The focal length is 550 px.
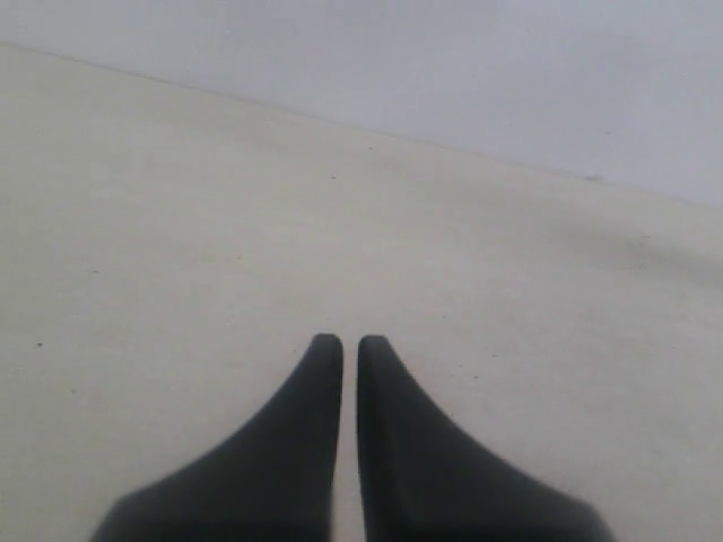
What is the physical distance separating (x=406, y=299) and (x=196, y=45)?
0.403 metres

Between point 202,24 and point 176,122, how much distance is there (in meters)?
0.126

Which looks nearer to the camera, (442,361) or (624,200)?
(442,361)

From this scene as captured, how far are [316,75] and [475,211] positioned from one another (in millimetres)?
249

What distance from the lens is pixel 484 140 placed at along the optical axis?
2.289 feet

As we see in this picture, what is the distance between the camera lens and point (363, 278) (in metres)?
0.439

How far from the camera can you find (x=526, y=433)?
0.351 m

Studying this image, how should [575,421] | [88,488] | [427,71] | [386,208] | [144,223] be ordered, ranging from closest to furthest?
[88,488] < [575,421] < [144,223] < [386,208] < [427,71]

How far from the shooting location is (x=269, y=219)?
0.474 meters

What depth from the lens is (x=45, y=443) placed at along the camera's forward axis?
0.272m

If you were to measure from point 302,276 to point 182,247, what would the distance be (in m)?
0.091

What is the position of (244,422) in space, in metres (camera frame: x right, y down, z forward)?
(-0.063, 0.097, 0.306)

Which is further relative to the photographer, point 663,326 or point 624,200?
point 624,200

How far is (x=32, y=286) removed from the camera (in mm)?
350

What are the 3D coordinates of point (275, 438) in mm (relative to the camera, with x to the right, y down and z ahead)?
(-11, 25, 74)

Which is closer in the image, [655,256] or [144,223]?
[144,223]

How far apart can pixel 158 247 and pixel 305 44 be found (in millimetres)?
331

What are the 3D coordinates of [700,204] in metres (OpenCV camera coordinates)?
(0.454, -0.055, 0.748)

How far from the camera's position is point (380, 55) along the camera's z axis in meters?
0.639

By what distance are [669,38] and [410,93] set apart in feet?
0.939

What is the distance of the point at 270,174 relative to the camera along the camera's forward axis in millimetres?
537

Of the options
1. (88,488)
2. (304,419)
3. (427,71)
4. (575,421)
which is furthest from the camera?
(427,71)

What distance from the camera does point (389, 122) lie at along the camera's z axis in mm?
688
